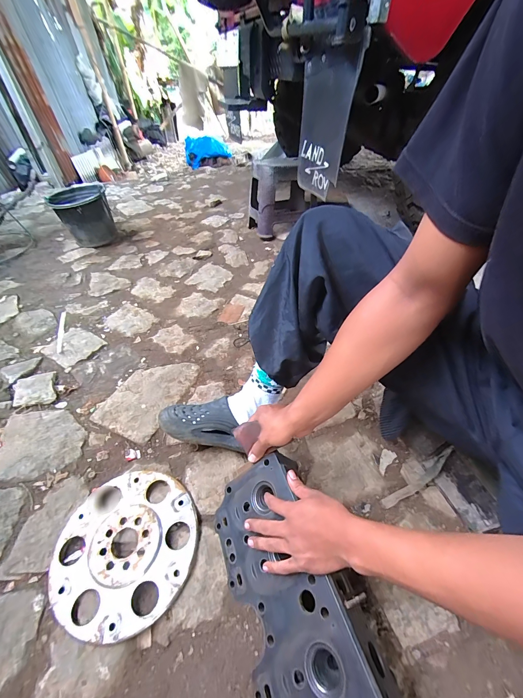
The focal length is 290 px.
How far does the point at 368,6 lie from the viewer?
2.251ft

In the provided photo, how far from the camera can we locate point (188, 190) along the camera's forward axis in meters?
2.01

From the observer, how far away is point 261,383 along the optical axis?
2.104ft

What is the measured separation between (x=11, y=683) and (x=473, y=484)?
84.1 cm

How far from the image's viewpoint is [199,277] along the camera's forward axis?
4.004 ft

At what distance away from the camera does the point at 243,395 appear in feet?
2.18

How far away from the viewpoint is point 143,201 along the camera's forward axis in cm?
185.6

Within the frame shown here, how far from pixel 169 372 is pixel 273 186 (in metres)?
1.00

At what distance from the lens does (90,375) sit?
0.86 metres

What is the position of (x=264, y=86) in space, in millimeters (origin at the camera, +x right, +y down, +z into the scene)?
(16, -1228, 1354)

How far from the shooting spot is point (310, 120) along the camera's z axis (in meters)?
1.06

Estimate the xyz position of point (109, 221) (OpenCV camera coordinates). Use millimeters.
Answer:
(-716, -598, 1357)

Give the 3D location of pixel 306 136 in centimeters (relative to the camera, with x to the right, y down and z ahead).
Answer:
(17.1, -81.2, 110.3)

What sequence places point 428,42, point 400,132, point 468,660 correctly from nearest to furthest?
1. point 468,660
2. point 428,42
3. point 400,132

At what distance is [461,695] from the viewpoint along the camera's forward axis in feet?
1.40

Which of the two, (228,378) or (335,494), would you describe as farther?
(228,378)

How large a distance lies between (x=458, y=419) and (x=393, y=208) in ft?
5.38

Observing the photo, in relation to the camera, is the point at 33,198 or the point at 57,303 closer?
the point at 57,303

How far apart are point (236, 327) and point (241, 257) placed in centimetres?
47.8

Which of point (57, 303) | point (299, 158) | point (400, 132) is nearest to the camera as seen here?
point (57, 303)

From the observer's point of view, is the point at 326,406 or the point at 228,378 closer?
the point at 326,406

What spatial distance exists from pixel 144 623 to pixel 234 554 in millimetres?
183

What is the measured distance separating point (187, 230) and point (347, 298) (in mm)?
1326
